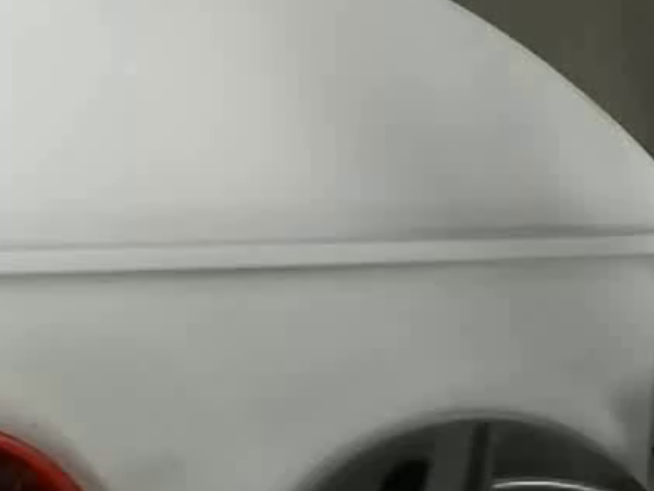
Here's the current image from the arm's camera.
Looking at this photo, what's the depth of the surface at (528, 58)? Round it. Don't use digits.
fifty-seven centimetres
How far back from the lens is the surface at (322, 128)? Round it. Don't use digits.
fifty-seven centimetres
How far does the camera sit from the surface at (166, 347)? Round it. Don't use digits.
fifty-nine centimetres
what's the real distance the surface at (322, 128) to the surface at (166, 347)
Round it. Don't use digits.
thirteen centimetres
